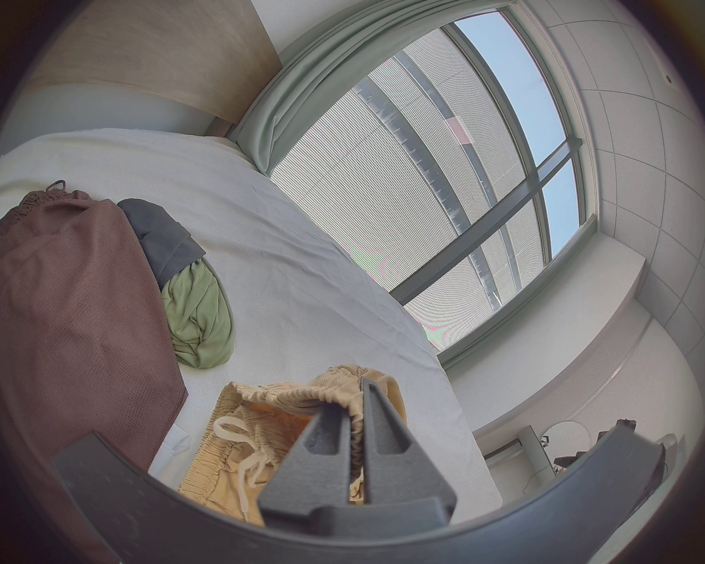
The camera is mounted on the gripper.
point (424, 236) depth from viewpoint: 4.5 feet
point (424, 236)–point (506, 247) distance: 2.7 feet
depth of point (442, 316): 5.6 feet
closer one (point (399, 206), point (183, 298)): point (183, 298)
